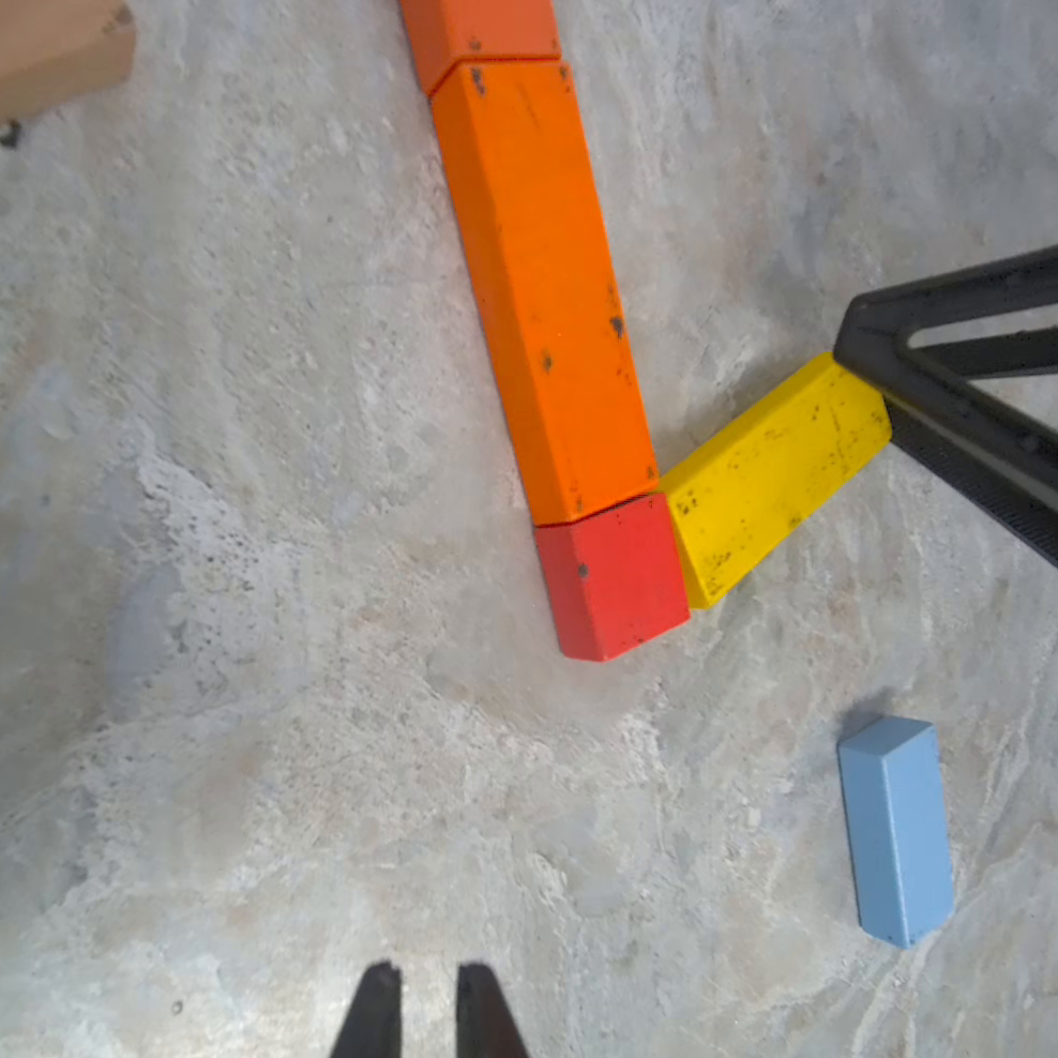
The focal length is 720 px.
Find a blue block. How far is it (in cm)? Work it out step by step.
Location: (900, 847)
Edges: (848, 837), (947, 825)
Apparent span = sqrt((947 - 848)^2 + (837 - 825)^2) = 100 px
Physical span ≈ 3.2 cm
Depth = focal length * physical span / apparent span = 720 * 3.2 / 100 = 23.0 cm
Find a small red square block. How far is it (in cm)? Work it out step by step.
Location: (607, 557)
Edges: (599, 513), (631, 649)
Apparent span = sqrt((631 - 599)^2 + (649 - 513)^2) = 140 px
Physical span ≈ 3.0 cm
Depth = focal length * physical span / apparent span = 720 * 3.0 / 140 = 15.4 cm
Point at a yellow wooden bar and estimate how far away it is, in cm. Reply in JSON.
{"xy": [771, 468], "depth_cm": 18.6}
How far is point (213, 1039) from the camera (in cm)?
13.6
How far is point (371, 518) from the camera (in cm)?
14.9
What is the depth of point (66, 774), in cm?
12.4
